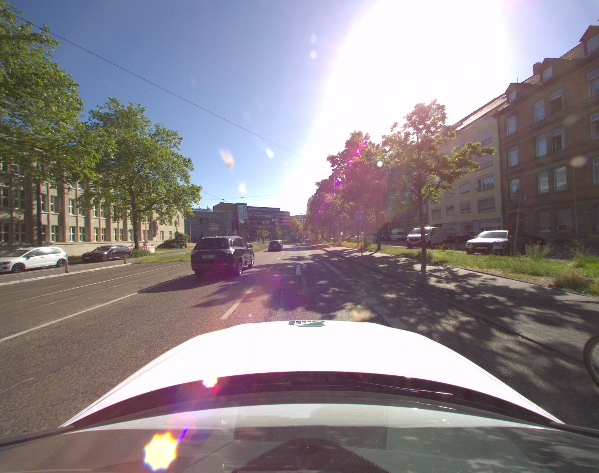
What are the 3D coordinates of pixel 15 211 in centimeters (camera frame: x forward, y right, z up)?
(2300, -2960, 242)

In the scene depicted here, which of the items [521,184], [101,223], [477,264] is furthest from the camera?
[101,223]

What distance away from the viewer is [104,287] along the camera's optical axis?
8334 mm

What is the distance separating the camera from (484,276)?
726 cm

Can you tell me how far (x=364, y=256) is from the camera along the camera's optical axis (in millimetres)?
16363

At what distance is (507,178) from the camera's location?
25073mm

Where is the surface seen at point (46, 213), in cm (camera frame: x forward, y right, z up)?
(2593, -2972, 241)

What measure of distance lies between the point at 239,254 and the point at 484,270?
9.14 m

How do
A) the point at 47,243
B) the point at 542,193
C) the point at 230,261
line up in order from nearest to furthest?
the point at 230,261 → the point at 542,193 → the point at 47,243

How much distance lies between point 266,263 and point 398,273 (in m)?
8.46

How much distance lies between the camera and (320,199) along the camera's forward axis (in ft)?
155

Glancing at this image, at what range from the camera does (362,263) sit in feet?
40.8

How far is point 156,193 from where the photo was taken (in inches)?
1053

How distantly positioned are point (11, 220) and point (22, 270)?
560 inches

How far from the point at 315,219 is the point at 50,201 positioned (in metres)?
37.2

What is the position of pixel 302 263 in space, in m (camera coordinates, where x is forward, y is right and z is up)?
(14.04, -0.09, -1.78)

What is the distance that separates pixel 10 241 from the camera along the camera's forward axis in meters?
22.7

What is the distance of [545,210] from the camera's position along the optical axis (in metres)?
21.7

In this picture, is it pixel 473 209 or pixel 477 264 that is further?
pixel 473 209

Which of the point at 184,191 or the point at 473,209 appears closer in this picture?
the point at 184,191

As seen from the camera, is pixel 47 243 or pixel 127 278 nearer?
pixel 127 278

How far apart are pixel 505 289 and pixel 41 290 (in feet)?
49.8

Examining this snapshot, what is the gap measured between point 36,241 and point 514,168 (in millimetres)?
52630
